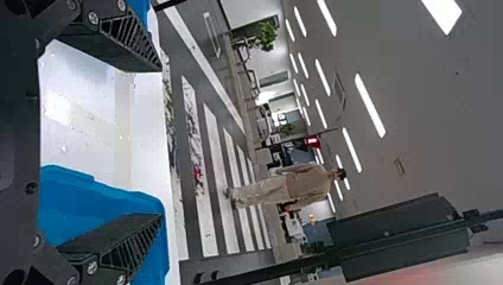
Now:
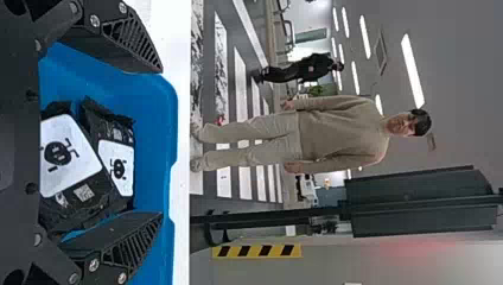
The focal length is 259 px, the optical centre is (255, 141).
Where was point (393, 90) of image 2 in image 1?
[356, 122]
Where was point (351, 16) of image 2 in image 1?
[307, 59]
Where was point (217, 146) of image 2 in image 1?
[197, 202]
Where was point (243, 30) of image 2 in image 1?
[209, 83]
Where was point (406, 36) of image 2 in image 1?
[357, 75]
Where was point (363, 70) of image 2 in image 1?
[326, 106]
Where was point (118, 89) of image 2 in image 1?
[112, 215]
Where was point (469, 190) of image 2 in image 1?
[439, 218]
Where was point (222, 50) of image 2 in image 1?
[192, 108]
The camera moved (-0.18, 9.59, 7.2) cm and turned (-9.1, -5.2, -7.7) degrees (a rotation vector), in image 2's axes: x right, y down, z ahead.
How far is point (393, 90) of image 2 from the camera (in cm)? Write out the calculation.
Same point in image 1: (356, 122)
Lens distortion: small
Corrected for the turn = (356, 122) rotated by (9.1, 5.2, 7.7) degrees = (391, 95)
Parallax in y = 95 − 90 = 5 px, too small to triangulate
Depth ≈ 520.1 cm
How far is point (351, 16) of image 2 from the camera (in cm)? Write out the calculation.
Same point in image 1: (307, 59)
Lens distortion: small
Corrected for the turn = (307, 59) rotated by (9.1, 5.2, 7.7) degrees = (351, 19)
Parallax in y = 19 − 16 = 3 px, too small to triangulate
Depth ≈ 619.0 cm
